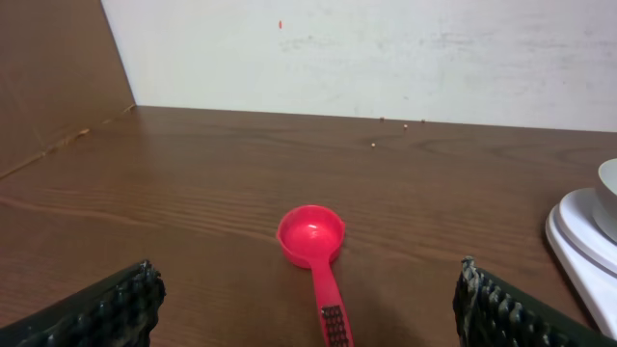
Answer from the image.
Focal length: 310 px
Prompt: The white scale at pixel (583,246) is on the left or the right of the end effector?
Response: right

Prompt: If the end effector travels 20 centimeters straight along where it's pointed, does it stop short of the white scale? Reply YES or NO.
Response: NO.

